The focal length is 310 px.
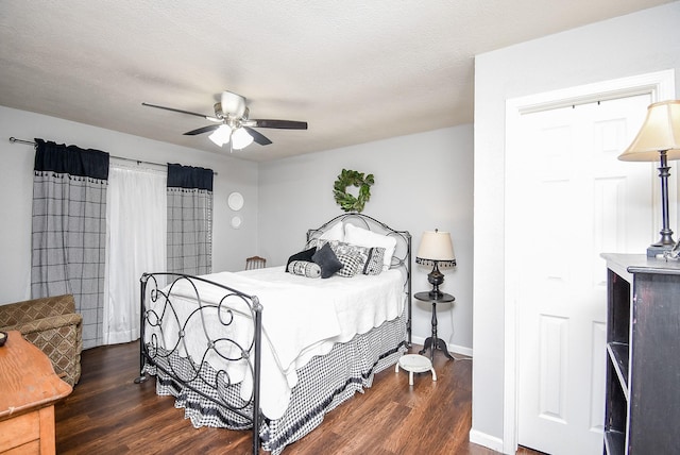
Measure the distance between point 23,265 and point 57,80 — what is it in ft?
6.62

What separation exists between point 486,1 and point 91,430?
3.58m

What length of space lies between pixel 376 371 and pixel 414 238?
5.48 feet

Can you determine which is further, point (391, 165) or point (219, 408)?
point (391, 165)

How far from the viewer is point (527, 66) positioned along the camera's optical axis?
1.96 metres

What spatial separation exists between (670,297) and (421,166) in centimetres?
311

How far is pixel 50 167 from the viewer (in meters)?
3.33

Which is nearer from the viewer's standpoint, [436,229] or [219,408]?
[219,408]

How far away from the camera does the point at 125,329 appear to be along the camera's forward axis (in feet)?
13.0

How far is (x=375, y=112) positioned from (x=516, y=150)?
1593 millimetres

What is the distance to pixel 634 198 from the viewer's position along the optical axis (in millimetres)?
1746

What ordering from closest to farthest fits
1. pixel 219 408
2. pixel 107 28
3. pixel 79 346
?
pixel 107 28 < pixel 219 408 < pixel 79 346

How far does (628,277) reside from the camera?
113 centimetres

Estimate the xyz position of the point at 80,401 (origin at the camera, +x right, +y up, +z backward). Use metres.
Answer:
(-2.08, -1.39, -2.51)

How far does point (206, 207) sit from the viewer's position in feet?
15.6

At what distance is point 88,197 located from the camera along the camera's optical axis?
3594 mm

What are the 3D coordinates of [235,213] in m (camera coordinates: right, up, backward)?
(-1.77, 0.24, -5.31)

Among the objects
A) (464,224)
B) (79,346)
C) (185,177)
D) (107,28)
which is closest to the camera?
(107,28)

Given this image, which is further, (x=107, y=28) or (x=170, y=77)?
(x=170, y=77)

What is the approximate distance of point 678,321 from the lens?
984mm

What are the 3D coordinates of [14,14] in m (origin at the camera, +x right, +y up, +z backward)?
(-1.82, 1.19, -1.75)

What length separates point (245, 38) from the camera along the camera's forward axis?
1.95 metres

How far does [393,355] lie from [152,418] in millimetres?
2252
